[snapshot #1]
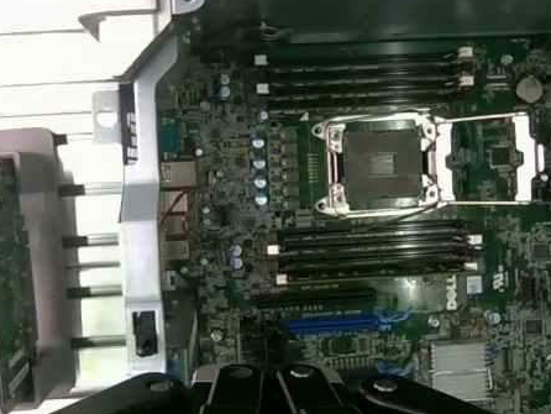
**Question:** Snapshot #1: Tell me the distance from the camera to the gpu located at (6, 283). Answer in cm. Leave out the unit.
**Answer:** 30.0

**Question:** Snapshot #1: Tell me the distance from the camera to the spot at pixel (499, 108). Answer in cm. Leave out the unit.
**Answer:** 37.4

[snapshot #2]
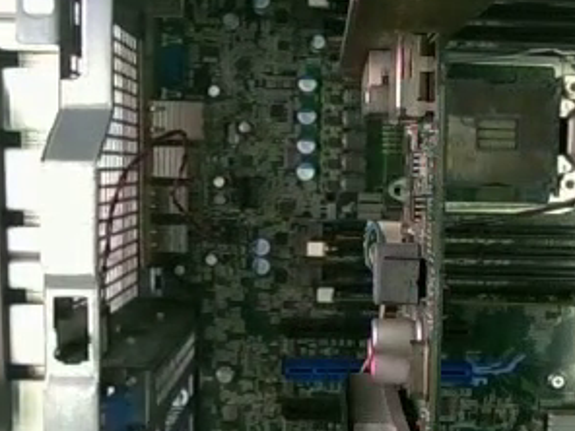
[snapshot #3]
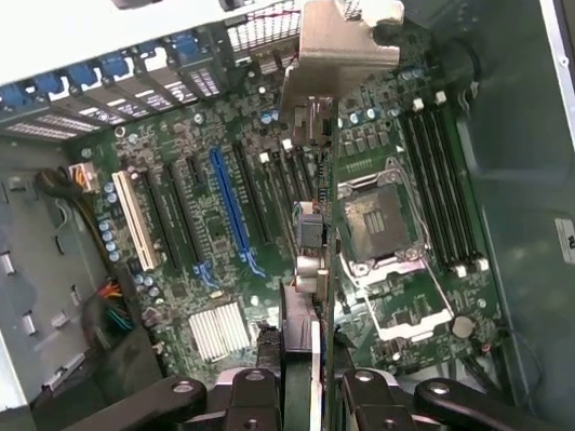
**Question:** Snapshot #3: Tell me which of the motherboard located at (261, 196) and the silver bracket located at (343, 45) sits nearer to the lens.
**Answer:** silver bracket

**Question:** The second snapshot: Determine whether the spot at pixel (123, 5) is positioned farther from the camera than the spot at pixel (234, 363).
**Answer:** no

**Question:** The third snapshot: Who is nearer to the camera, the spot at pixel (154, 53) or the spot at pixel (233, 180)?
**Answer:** spot at pixel (154, 53)

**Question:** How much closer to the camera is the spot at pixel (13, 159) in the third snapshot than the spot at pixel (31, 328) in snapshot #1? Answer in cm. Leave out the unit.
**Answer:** 5.8

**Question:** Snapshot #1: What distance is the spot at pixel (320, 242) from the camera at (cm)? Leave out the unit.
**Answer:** 36.5

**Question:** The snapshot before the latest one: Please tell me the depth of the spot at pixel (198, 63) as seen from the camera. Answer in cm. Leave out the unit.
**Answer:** 36.8

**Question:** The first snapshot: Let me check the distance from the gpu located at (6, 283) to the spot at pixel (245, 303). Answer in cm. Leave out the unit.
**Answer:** 16.4

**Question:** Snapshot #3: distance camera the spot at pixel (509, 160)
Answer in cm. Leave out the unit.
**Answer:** 30.7

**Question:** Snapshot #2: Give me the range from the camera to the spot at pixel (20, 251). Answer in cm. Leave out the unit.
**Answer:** 39.8

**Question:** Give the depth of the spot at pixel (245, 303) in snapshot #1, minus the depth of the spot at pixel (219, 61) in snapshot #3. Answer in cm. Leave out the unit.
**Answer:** 8.6

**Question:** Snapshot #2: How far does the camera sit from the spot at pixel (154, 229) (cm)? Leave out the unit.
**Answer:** 35.6

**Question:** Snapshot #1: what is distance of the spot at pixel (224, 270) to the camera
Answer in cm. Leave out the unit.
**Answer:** 36.1

